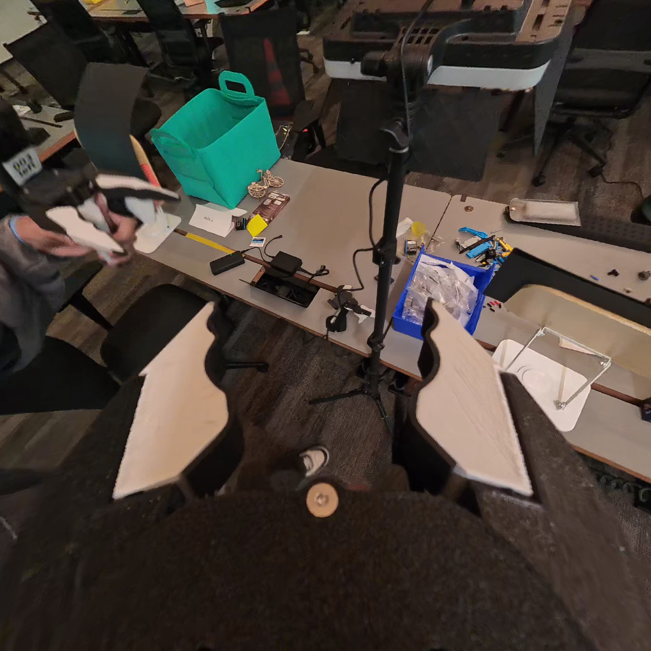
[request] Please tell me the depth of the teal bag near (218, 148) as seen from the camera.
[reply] I'd estimate 101.8 cm.
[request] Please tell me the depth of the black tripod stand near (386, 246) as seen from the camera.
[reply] I'd estimate 39.5 cm.
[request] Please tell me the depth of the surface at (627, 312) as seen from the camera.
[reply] I'd estimate 42.1 cm.
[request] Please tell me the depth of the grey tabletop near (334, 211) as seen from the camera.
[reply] I'd estimate 112.7 cm.
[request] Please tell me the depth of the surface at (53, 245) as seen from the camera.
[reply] I'd estimate 35.2 cm.
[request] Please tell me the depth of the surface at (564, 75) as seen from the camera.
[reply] I'd estimate 155.6 cm.
